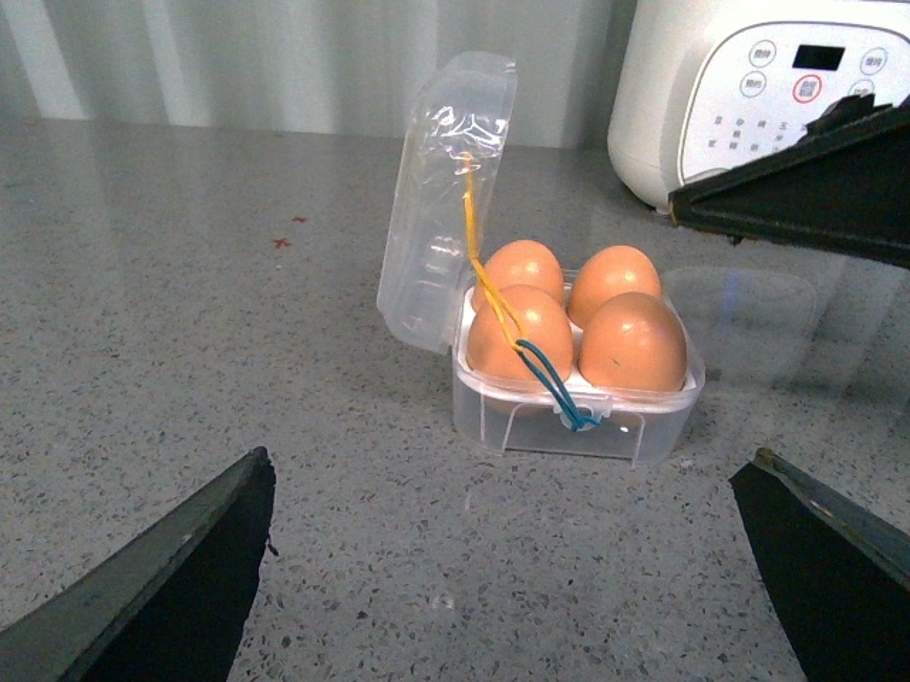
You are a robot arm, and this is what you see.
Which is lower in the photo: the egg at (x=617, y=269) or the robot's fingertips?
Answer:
the robot's fingertips
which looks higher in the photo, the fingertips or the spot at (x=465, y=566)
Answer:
the fingertips
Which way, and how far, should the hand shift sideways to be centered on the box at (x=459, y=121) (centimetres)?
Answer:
left: 0.7 centimetres
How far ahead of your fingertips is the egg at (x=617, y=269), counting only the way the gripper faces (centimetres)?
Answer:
16.2 centimetres
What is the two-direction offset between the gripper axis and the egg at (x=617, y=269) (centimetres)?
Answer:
right: 6.5 centimetres and down: 2.7 centimetres
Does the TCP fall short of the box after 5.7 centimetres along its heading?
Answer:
yes
